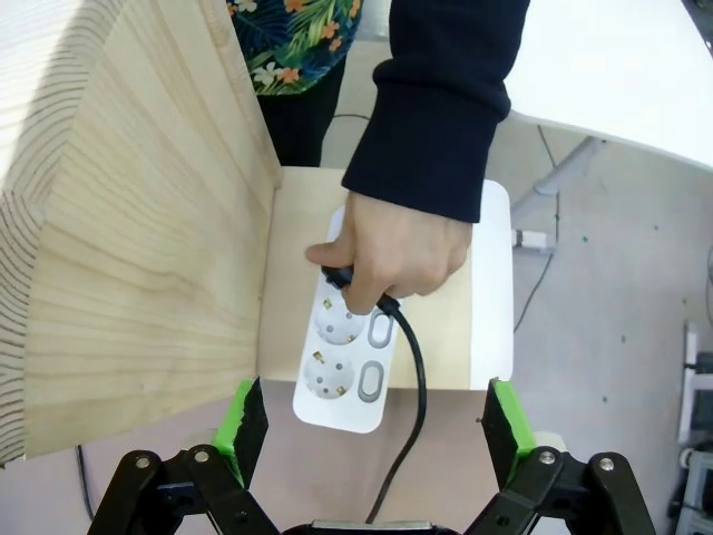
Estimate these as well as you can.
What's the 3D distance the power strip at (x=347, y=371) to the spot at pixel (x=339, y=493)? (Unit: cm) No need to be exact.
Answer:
16 centimeters.
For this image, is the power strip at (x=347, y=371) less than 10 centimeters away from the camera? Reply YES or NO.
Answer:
NO.
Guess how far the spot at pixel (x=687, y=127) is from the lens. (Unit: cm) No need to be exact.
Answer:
48 centimeters.
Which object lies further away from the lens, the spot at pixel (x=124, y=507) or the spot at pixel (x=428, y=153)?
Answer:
The spot at pixel (x=428, y=153).
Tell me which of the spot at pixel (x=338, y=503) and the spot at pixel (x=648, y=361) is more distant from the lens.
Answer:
The spot at pixel (x=648, y=361).
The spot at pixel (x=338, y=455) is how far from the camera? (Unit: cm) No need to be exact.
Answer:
37 centimeters.
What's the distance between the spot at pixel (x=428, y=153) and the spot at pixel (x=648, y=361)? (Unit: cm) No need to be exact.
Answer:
160 centimeters.
